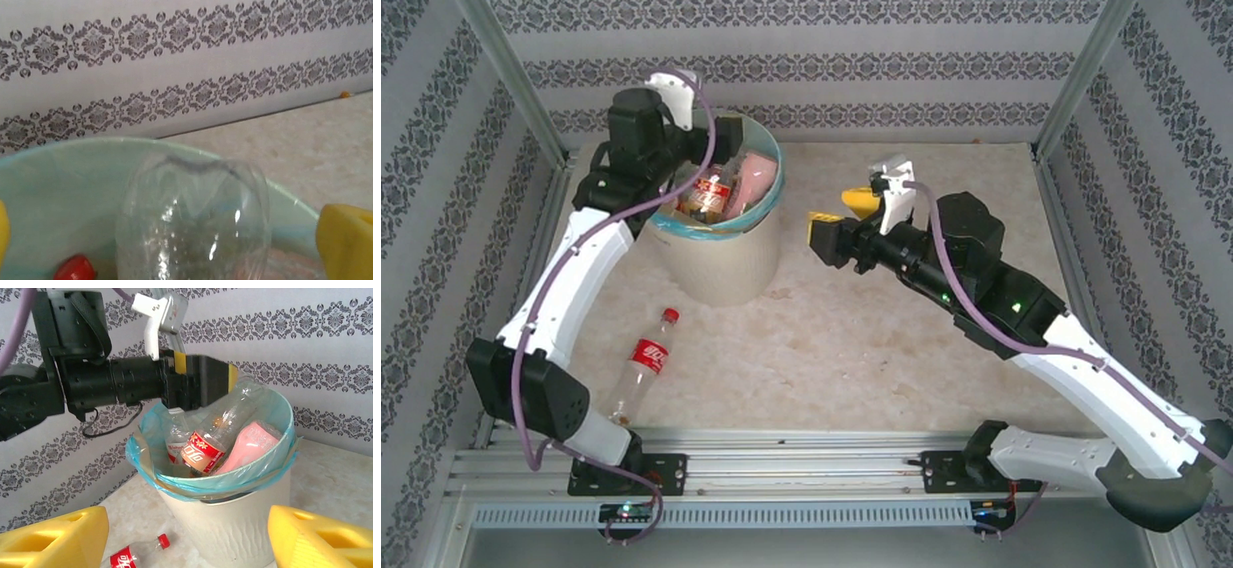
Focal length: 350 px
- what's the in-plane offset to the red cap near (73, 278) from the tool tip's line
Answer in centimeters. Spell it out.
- seven centimetres to the left and seventeen centimetres down
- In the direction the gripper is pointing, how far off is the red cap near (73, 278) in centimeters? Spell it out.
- eleven centimetres
